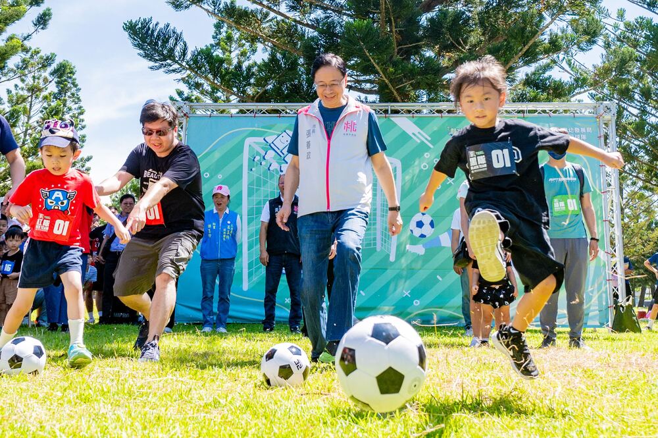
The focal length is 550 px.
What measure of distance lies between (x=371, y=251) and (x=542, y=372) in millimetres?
6215

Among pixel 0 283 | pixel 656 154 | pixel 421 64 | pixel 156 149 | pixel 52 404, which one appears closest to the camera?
pixel 52 404

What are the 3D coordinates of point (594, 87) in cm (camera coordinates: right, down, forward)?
(844, -418, 1755)

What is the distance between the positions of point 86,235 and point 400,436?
133 inches

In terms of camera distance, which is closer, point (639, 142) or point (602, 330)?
point (602, 330)

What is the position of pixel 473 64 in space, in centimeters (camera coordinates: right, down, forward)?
(90, -96, 343)

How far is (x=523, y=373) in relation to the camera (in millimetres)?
3031

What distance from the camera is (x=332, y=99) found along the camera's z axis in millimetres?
4117

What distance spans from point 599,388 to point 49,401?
277 centimetres

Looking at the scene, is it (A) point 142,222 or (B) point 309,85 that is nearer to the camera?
(A) point 142,222

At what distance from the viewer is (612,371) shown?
11.3ft

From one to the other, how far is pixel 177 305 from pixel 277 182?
2.72m

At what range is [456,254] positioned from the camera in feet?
11.0

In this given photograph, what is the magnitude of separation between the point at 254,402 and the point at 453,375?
1278 millimetres

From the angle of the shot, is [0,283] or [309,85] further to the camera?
[309,85]

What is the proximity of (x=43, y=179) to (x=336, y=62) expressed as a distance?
2.43m

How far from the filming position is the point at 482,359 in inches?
163

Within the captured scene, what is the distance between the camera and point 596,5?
1580 cm

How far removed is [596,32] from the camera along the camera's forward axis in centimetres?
1627

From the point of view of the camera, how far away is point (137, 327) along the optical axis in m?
8.21

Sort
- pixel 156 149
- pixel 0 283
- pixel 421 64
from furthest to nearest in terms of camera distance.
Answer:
1. pixel 421 64
2. pixel 0 283
3. pixel 156 149

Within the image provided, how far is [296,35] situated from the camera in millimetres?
16078

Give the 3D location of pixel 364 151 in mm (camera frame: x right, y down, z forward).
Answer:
(266, -498, 4098)
